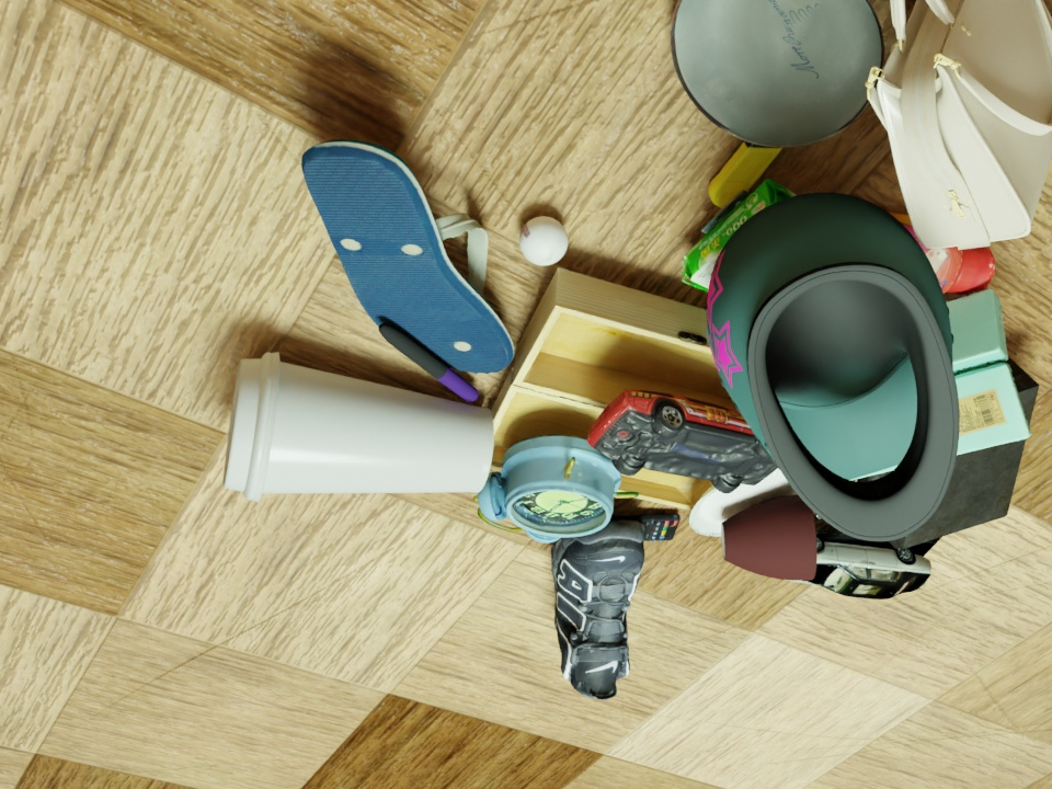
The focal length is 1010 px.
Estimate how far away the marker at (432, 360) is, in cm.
89.2
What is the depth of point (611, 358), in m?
0.912
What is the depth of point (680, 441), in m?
0.881
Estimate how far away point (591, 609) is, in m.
1.026
